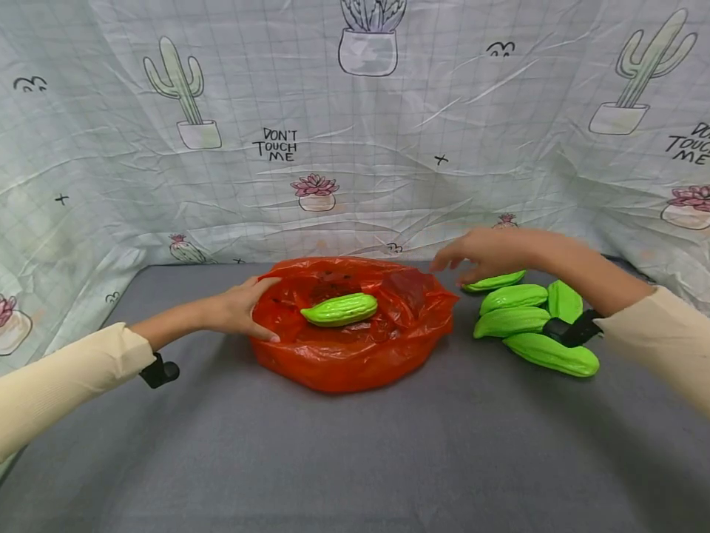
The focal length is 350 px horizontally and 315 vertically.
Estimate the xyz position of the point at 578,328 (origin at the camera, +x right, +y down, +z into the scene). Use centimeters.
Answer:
(23.3, 7.1, 36.9)

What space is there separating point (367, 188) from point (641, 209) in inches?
18.14

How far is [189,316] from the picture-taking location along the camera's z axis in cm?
39.9

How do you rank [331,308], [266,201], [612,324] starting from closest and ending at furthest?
[612,324], [331,308], [266,201]

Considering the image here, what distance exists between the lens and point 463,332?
584mm

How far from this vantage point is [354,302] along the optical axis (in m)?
0.573

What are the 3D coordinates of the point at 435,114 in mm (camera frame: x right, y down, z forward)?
(118, -248, 521)

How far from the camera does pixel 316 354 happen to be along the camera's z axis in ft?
1.525

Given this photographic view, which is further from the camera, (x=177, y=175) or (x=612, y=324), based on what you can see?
(x=177, y=175)

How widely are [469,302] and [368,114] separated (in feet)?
1.262

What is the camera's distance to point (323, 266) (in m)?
0.564

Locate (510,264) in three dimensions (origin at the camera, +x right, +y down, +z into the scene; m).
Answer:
(0.179, -0.002, 0.405)

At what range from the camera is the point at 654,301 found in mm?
304

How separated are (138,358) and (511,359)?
1.680 feet

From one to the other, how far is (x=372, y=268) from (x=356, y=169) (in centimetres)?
18.6

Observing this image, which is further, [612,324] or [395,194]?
[395,194]

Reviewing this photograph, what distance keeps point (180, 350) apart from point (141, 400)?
96 millimetres

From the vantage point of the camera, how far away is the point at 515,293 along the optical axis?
595 millimetres

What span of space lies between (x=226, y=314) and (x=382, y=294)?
0.262 meters

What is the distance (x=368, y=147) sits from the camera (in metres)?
0.558

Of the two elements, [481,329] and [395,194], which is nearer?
[481,329]

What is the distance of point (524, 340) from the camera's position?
1.735 ft

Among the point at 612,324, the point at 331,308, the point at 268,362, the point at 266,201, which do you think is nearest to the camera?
the point at 612,324
